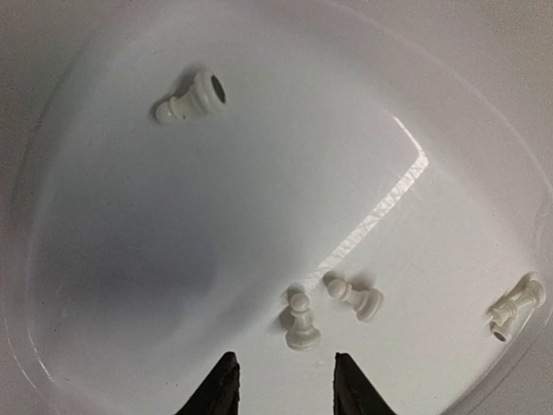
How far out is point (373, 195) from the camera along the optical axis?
112mm

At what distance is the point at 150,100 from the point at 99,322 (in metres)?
0.105

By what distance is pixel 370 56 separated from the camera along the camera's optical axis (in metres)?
0.091

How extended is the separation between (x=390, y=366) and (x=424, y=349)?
23mm

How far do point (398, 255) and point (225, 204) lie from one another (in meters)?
0.078

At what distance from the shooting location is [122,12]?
2.84 inches

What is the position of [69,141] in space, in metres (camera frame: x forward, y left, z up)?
(0.089, 0.083, 0.029)

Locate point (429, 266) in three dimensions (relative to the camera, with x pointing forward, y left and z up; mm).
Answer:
(127, -70, -25)

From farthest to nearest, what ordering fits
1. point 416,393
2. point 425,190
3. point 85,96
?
point 416,393 → point 425,190 → point 85,96

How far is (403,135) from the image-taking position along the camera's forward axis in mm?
105

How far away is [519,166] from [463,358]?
13.1cm

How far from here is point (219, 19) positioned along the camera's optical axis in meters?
0.083

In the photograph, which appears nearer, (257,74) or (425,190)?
(257,74)

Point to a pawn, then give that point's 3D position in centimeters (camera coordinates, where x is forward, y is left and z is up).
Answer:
[301, 322], at (12.7, -0.8, -4.9)

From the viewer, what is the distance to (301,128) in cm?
10.1

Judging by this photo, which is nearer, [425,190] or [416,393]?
[425,190]

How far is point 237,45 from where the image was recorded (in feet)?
0.289

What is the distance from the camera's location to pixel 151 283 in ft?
0.370
